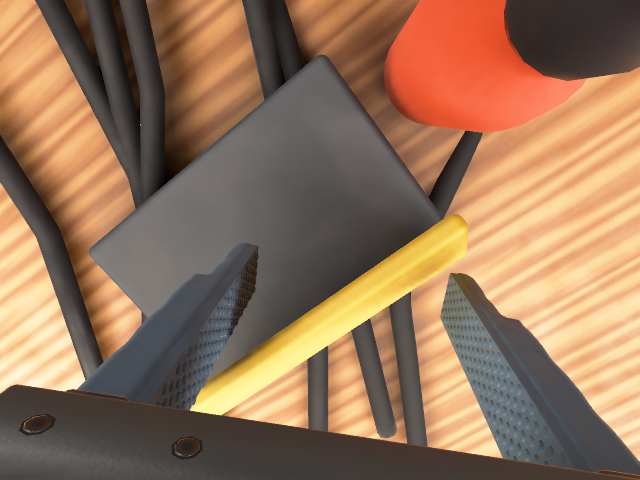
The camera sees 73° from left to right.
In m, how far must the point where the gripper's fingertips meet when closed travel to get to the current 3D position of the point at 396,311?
0.112

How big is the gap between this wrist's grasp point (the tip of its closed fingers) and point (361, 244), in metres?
0.066

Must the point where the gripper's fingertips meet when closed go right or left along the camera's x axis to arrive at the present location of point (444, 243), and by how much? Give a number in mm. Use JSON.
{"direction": "right", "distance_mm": 24}

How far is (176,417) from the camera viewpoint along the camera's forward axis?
0.241 feet

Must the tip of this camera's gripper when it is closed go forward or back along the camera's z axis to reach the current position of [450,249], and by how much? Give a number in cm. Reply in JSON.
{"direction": "back", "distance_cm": 5.5}

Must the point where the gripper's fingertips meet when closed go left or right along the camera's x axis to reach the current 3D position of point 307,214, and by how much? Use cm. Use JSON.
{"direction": "left", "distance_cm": 2.2}

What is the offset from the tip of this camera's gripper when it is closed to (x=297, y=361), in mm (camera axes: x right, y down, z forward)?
(-27, 48, 34)

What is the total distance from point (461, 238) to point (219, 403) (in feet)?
0.386

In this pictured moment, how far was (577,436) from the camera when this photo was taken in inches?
3.85

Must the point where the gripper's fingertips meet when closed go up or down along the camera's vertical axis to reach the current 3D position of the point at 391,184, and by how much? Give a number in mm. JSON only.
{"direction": "up", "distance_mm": 53}

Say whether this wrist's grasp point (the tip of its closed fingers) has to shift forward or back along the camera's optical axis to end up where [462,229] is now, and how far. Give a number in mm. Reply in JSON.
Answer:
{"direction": "back", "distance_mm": 74}

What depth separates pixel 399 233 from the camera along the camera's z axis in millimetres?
266

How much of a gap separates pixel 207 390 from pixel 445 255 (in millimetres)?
101

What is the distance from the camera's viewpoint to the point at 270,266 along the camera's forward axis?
0.911ft

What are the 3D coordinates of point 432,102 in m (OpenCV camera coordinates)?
(0.043, -0.053, 0.166)

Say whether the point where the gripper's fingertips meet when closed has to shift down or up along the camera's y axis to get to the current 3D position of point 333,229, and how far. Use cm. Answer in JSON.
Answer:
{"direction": "up", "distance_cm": 2.7}

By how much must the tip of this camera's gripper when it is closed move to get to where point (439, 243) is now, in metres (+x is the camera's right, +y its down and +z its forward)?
(0.023, -0.019, -0.073)

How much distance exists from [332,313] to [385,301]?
7.2 centimetres

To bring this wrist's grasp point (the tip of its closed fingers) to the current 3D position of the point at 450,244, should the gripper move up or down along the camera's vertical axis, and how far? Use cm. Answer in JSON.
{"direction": "up", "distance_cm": 1.9}

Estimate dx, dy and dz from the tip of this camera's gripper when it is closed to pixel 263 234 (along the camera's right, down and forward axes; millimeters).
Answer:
(-50, -24, 65)
